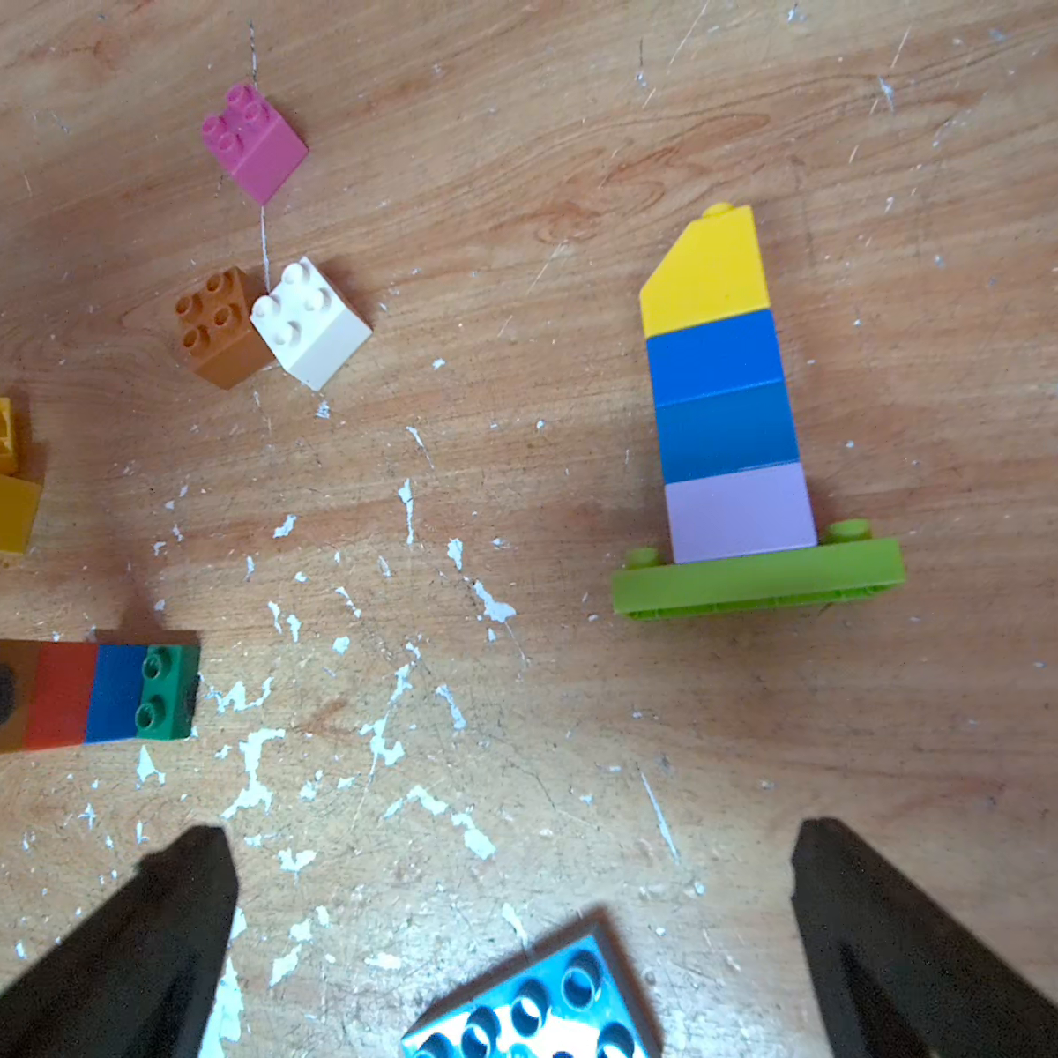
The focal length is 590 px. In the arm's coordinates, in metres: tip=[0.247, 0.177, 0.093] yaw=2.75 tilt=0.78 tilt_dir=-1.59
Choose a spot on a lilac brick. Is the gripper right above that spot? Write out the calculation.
Lilac brick: at (744, 512)
Spot straight below the gripper: (613, 778)
Offset right in the picture ≈ 0.040 m
Offset up in the picture ≈ 0.062 m
Picture right, in the arm's axes = (cos(yaw), sin(yaw)) = (cos(2.75), sin(2.75)) = (-0.924, 0.382)
Picture up, in the arm's axes = (-sin(yaw), cos(yaw)) = (-0.382, -0.924)
Move = offset right × picture right + offset up × picture up = 0.040 × (-0.924, 0.382) + 0.062 × (-0.382, -0.924) = (-0.061, -0.042) m
New position = tip + move = (0.247, 0.177) + (-0.061, -0.042) = (0.186, 0.135) m
Length of the move = √((-0.061)² + (-0.042)²) = 0.074 m
Lined up (within 0.02 m)? 0.074 ≥ 0.02, so no
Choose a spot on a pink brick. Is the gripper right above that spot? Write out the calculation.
Pink brick: at (250, 137)
Spot straight below the gripper: (613, 778)
Offset right in the picture ≈ -0.141 m
Offset up in the picture ≈ 0.233 m
Picture right, in the arm's axes = (cos(yaw), sin(yaw)) = (cos(2.75), sin(2.75)) = (-0.924, 0.382)
Picture up, in the arm's axes = (-sin(yaw), cos(yaw)) = (-0.382, -0.924)
Move = offset right × picture right + offset up × picture up = -0.141 × (-0.924, 0.382) + 0.233 × (-0.382, -0.924) = (0.041, -0.269) m
New position = tip + move = (0.247, 0.177) + (0.041, -0.269) = (0.288, -0.092) m
Length of the move = √(0.041² + (-0.269)²) = 0.272 m
Lined up (within 0.02 m)? 0.272 ≥ 0.02, so no
